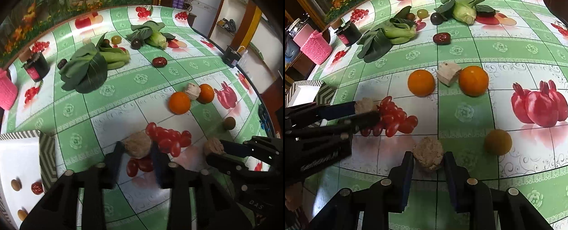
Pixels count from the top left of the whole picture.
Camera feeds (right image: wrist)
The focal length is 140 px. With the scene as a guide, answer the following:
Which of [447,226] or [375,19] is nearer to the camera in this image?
[447,226]

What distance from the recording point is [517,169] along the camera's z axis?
10.4 centimetres

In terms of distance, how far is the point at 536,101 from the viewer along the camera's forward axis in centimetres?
12.4

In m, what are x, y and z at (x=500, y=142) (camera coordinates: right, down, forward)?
(0.061, 0.023, 0.103)

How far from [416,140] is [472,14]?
0.753ft

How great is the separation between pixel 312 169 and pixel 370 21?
17.87 inches

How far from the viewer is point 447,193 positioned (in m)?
0.11

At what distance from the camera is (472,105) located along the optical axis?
14.3cm

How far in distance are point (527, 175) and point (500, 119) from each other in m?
0.07

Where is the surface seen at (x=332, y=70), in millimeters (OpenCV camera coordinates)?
(-237, -113, 279)

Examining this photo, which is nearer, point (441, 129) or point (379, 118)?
point (441, 129)

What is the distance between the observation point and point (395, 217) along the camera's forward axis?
113mm

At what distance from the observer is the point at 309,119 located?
12.7 cm

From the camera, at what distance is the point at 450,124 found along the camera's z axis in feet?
0.47

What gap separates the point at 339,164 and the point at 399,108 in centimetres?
11.6

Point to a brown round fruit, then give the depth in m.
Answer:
[497,142], 0.104 m

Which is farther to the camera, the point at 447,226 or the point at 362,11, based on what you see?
the point at 362,11

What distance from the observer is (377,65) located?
0.718 feet
